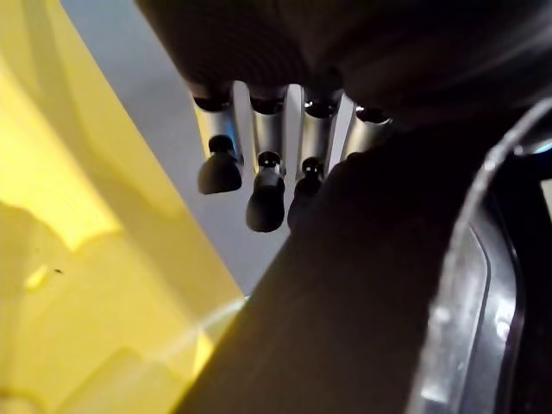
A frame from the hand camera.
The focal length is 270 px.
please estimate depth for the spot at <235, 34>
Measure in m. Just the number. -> 0.061
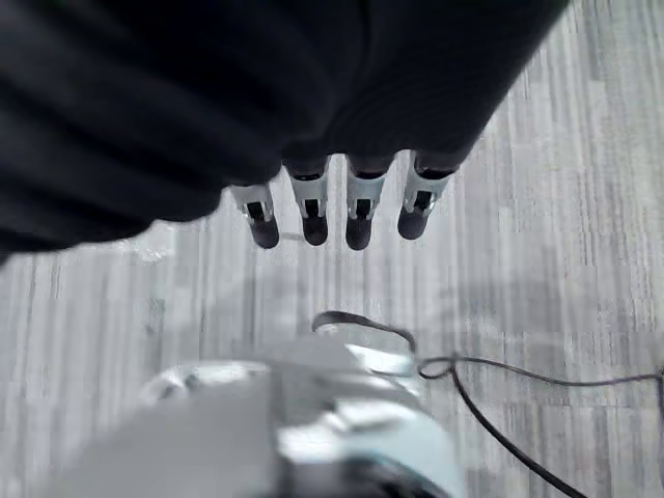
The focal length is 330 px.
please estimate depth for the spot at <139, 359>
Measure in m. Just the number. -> 0.705
